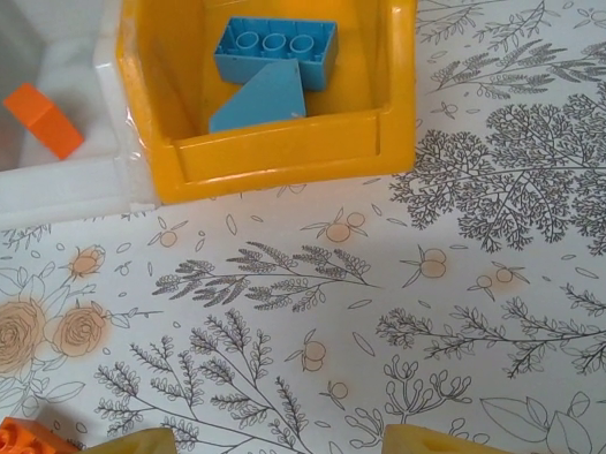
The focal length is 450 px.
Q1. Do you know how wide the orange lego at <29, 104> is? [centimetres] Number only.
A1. 2.1

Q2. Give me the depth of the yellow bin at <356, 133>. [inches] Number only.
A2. 7.6

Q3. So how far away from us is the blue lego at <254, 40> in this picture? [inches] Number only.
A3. 9.9

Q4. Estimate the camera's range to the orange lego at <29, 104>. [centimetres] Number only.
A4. 25.3

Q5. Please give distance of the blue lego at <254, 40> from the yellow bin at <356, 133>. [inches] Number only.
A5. 4.0

